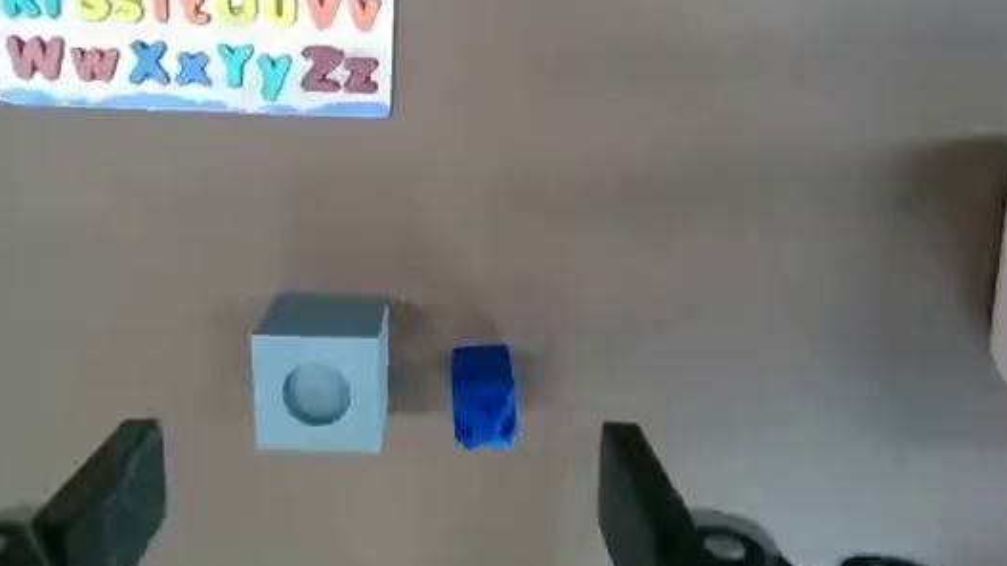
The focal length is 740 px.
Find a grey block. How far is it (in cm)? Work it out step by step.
Position in the image: (318, 375)
Opposite edges: (317, 450), (323, 295)
Size in the image = sqrt((323 - 317)^2 + (450 - 295)^2) = 155 px
Actual size ≈ 11.6 cm
Distance = focal length * actual size / size in the image = 740 * 11.6 / 155 = 55.4 cm
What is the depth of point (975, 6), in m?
0.53
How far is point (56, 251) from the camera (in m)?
0.59
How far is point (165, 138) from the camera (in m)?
0.56
